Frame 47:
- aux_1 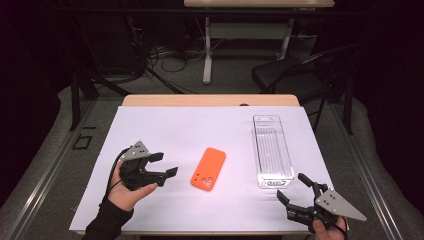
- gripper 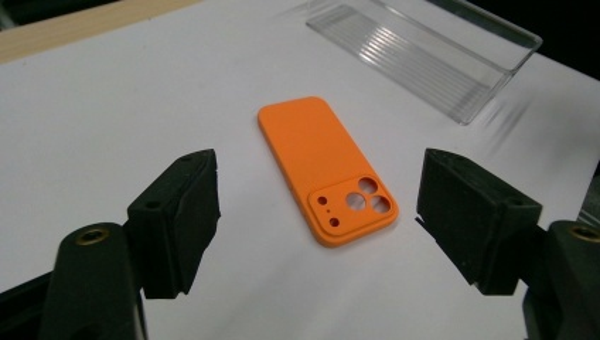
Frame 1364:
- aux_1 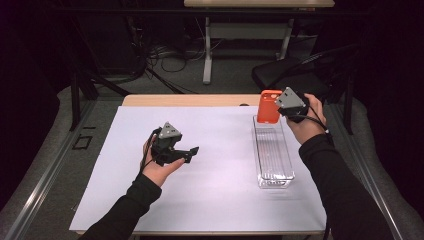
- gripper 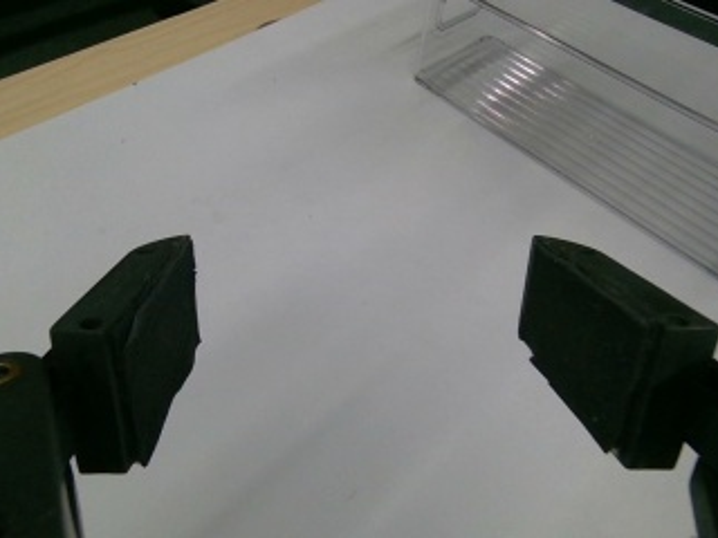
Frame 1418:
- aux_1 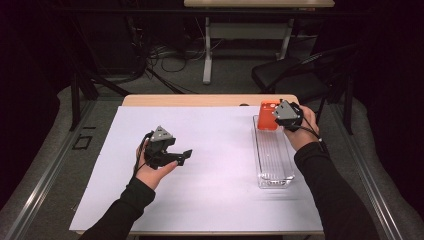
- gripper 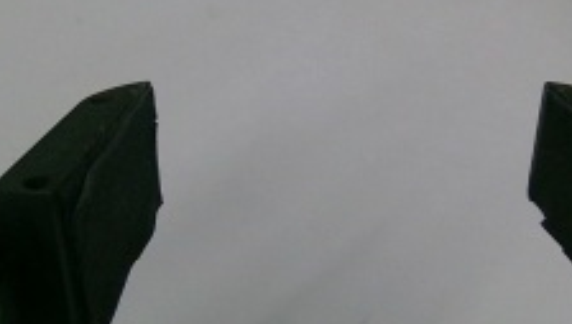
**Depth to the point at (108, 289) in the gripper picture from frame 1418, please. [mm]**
Approximately 83 mm.

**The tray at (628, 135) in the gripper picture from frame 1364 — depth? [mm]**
Approximately 341 mm.

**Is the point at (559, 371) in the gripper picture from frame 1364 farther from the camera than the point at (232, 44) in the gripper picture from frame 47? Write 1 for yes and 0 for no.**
0

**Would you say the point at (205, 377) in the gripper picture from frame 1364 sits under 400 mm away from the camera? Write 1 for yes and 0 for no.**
1

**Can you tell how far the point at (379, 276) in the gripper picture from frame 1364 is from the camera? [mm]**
Approximately 258 mm.

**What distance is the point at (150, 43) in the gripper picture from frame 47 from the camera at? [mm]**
Approximately 355 mm.

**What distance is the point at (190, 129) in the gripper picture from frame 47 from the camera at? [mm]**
Approximately 286 mm.

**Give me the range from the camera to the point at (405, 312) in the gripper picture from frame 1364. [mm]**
Approximately 247 mm.

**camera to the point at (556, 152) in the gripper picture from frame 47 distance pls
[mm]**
Approximately 335 mm.

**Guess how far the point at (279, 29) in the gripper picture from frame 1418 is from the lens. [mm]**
Approximately 267 mm.

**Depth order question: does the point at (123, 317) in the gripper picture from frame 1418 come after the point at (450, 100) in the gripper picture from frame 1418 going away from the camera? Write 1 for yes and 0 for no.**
0

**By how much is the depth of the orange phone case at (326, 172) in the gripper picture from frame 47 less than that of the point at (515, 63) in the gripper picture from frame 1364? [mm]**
117 mm.

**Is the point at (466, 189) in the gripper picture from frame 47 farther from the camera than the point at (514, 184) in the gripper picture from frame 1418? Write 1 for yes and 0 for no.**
0

